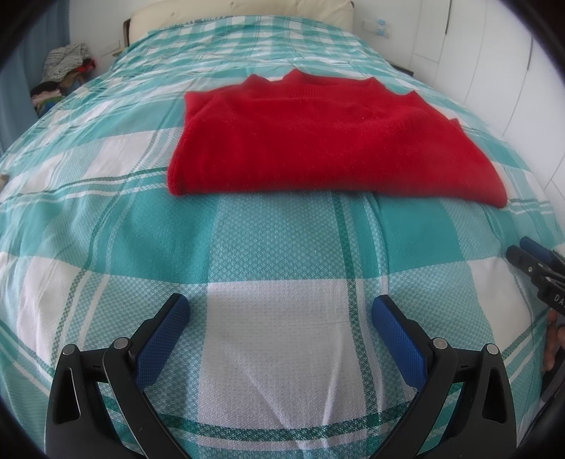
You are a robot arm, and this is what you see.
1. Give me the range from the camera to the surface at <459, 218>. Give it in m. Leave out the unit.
0.137
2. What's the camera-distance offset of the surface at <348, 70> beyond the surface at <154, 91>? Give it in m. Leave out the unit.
0.145
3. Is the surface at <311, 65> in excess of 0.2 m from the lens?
Yep.
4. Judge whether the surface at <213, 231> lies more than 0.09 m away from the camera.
Yep.
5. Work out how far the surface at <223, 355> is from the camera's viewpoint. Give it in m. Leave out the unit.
0.083
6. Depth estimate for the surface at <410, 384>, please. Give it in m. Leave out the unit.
0.057
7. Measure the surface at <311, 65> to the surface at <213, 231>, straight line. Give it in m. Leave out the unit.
0.495
